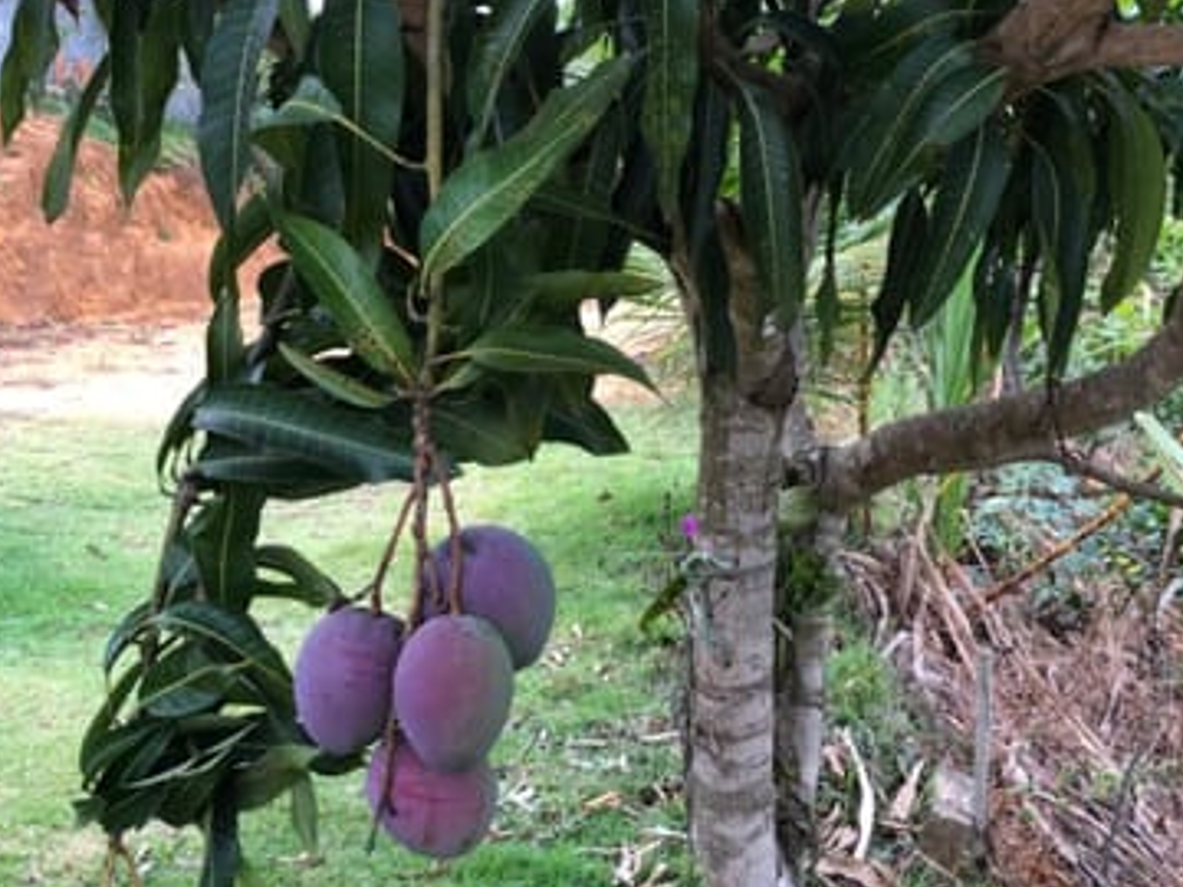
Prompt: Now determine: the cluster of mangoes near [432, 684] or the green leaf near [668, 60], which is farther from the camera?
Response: The green leaf

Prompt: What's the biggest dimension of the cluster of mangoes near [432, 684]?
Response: 23 cm

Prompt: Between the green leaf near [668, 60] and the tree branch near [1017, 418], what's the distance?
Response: 86 cm

